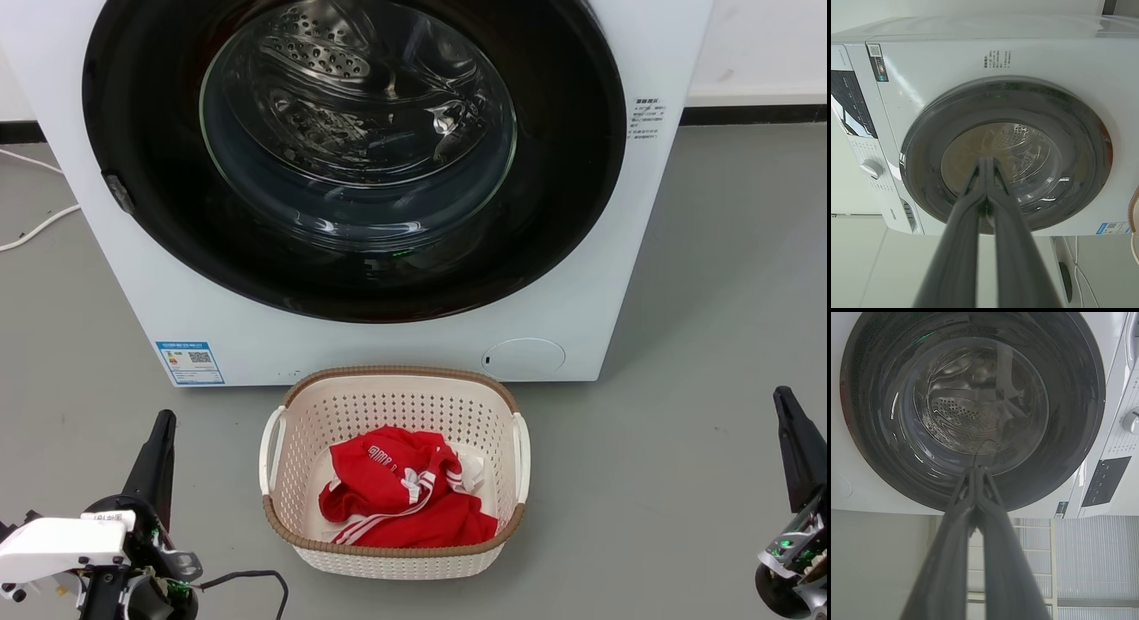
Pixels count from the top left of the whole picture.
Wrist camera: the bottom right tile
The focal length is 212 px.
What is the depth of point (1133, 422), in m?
0.427
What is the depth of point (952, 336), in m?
0.375
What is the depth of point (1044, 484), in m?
0.484
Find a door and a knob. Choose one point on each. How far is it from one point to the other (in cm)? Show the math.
Door: at (879, 453), depth ≈ 46.2 cm
Knob: at (1136, 420), depth ≈ 42.6 cm
Difference in the image plane ≈ 54.7 cm
Depth difference = 46.2 − 42.6 = 3.6 cm
Total distance = √(difference in the image plane² + depth difference²) = √(54.7² + 3.6²) = 54.8 cm
